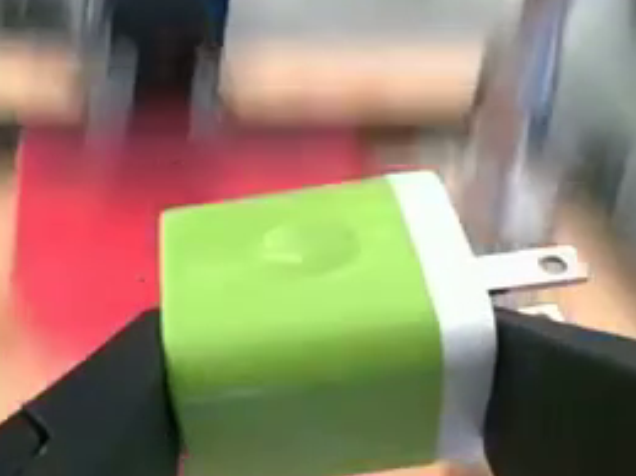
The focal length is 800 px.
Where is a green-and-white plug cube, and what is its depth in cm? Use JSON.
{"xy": [300, 334], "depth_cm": 9.2}
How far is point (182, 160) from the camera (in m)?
0.682
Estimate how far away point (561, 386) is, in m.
0.079
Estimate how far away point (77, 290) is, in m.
0.497
